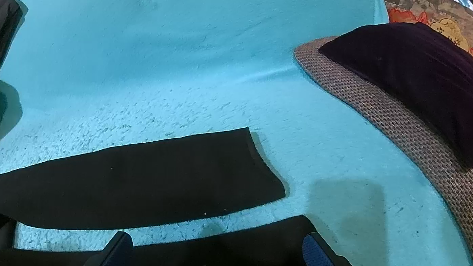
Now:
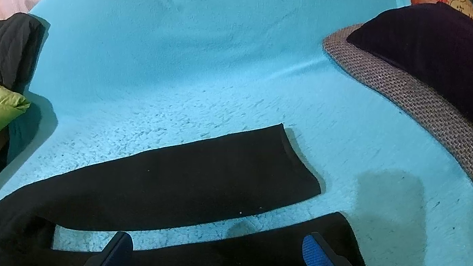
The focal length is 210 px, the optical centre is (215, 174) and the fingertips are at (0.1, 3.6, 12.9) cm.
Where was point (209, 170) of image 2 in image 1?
[174, 170]
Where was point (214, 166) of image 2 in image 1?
[179, 166]
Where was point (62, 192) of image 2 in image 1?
[26, 188]
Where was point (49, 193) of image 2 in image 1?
[13, 189]
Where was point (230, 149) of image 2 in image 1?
[196, 149]
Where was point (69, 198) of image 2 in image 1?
[31, 193]
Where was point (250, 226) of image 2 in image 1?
[214, 227]
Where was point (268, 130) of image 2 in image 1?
[234, 133]
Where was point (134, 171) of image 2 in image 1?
[97, 168]
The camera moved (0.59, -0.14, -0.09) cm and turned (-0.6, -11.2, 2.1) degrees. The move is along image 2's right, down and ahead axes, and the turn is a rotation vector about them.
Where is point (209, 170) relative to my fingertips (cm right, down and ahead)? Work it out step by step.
Same point in image 1: (174, 170)
Lens distortion: small
With the camera's turn undone = (174, 170) rotated by (0.6, 11.2, -2.1) degrees = (215, 169)
Parallax in x = 215 - 209 = 6 px, too small to triangulate
Depth: about 22.4 cm
Right of the camera = (x - centre x) * depth / focal length = (209 - 215) * 22.4 / 210 = -0.6 cm
Down from the camera = (y - centre y) * depth / focal length = (170 - 174) * 22.4 / 210 = -0.4 cm
Offset = (right, down, depth) - fingertips = (-0.6, -0.4, 22.4) - (0.1, 3.6, 12.9) = (-0.7, -4.0, 9.5) cm
If I closed now, would that point be between the fingertips? no
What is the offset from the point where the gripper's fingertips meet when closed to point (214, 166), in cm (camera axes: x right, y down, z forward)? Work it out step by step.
Same point in image 1: (179, 166)
Lens distortion: small
With the camera's turn undone = (179, 166) rotated by (0.6, 11.2, -2.1) degrees = (220, 164)
Parallax in x = 220 - 214 = 6 px, too small to triangulate
Depth: about 22.7 cm
Right of the camera = (x - centre x) * depth / focal length = (214 - 215) * 22.7 / 210 = -0.1 cm
Down from the camera = (y - centre y) * depth / focal length = (166 - 174) * 22.7 / 210 = -0.9 cm
Offset = (right, down, depth) - fingertips = (-0.1, -0.9, 22.7) - (0.1, 3.6, 12.9) = (-0.2, -4.5, 9.8) cm
If I closed now, would that point be between the fingertips? no
